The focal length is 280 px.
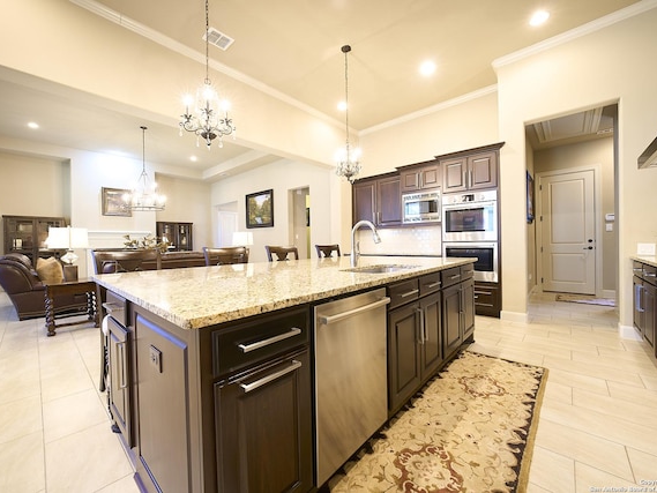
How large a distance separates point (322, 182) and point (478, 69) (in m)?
3.21

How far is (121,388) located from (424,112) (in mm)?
5366

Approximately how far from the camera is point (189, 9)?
259 cm

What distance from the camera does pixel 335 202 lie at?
550cm

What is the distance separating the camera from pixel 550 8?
2830 millimetres

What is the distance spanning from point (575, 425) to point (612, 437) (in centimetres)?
15

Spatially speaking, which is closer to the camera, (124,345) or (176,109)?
(124,345)

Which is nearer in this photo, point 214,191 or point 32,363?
point 32,363

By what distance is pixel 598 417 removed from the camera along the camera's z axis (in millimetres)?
1720

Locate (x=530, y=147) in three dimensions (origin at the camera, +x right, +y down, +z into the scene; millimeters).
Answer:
(3684, -1818, 5231)

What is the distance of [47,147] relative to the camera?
19.5 ft

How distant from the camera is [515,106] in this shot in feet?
11.9

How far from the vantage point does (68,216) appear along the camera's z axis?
258 inches

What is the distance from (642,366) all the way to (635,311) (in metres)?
0.76

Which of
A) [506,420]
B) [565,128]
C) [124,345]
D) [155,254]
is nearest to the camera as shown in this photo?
[124,345]

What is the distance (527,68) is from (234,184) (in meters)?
7.16

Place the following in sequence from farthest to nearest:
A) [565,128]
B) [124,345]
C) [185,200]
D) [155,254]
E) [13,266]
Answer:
[185,200] → [565,128] → [13,266] → [155,254] → [124,345]

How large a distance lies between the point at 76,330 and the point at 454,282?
4458mm

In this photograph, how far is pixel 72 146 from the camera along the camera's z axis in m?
6.08

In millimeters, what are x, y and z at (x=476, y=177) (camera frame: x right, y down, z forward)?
(2001, -943, 3861)

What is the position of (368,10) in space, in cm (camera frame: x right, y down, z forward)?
(39, -231, 274)

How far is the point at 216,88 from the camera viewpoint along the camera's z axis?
136 inches

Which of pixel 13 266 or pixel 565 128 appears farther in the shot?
pixel 565 128
